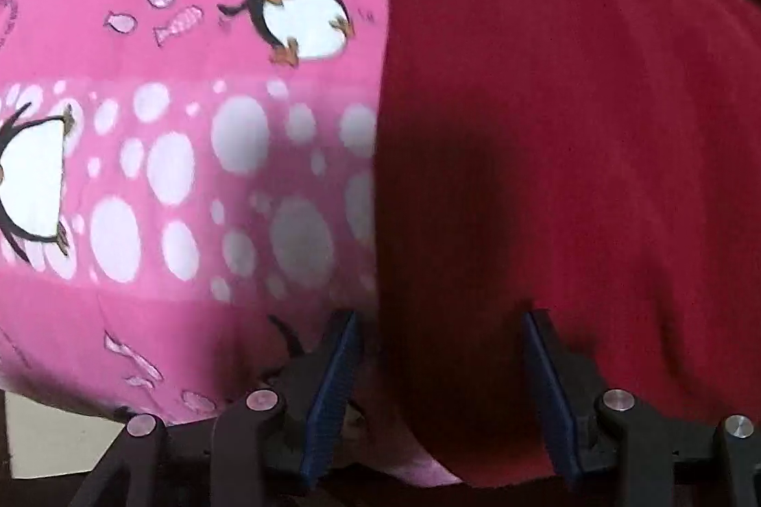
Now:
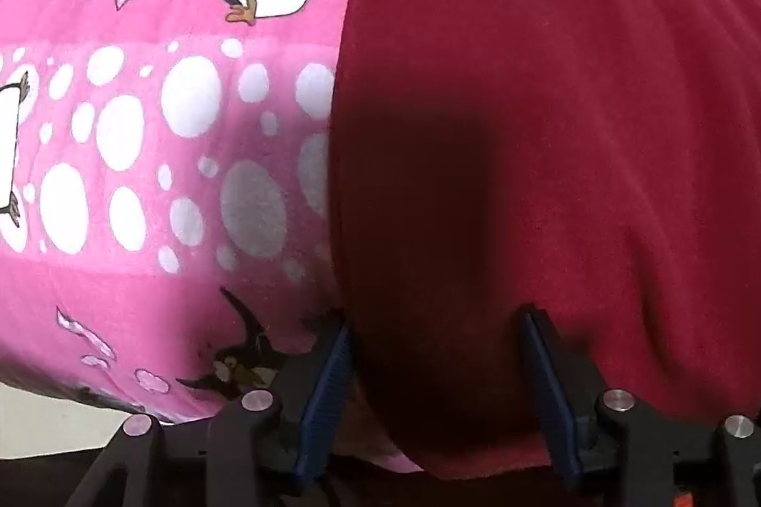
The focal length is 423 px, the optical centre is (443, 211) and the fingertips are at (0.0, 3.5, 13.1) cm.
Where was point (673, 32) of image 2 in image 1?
[682, 56]
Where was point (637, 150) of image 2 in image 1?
[647, 167]
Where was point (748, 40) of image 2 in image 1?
[755, 60]
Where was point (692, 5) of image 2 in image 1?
[700, 29]
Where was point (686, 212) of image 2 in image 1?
[694, 224]
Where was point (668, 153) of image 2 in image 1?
[677, 169]
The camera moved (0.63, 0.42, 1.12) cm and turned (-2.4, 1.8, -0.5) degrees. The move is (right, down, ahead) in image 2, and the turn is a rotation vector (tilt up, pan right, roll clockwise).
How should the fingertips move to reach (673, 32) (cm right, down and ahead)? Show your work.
In image 1: (682, 56)
Lens distortion: too large to triangulate
Estimated depth ~ 16.6 cm
Right of the camera ~ 10.9 cm
Down from the camera ~ -8.5 cm
Offset = (right, down, depth) - fingertips = (10.9, -8.5, 16.6) - (0.0, 3.5, 13.1) = (10.9, -12.0, 3.5) cm
Between the fingers? no
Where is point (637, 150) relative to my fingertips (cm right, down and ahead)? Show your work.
In image 1: (647, 167)
Lens distortion: too large to triangulate
Estimated depth ~ 13.9 cm
Right of the camera ~ 7.0 cm
Down from the camera ~ -2.2 cm
Offset = (right, down, depth) - fingertips = (7.0, -2.2, 13.9) - (0.0, 3.5, 13.1) = (7.0, -5.7, 0.8) cm
Between the fingers? no
